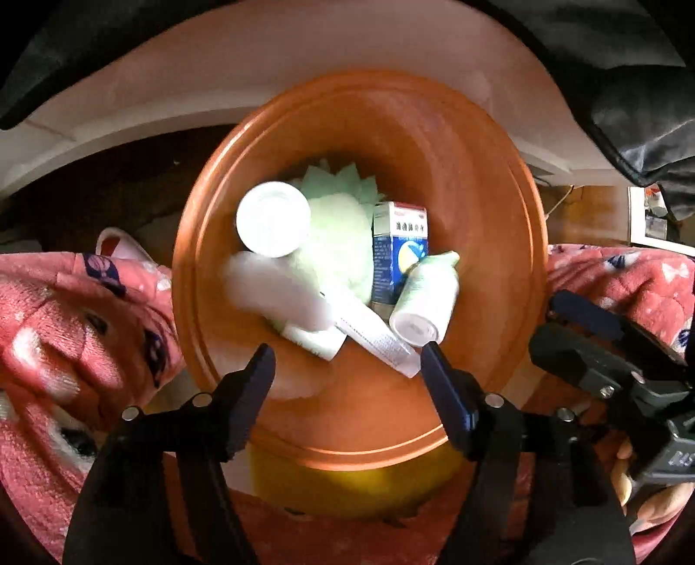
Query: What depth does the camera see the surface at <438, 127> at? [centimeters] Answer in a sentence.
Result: Its depth is about 14.5 cm.
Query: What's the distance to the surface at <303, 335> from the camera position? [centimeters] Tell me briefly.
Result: About 25.1 cm.
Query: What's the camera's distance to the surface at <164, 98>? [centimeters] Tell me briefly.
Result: 13.7 cm from the camera.
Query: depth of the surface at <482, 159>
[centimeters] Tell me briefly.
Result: Depth: 15.1 cm.
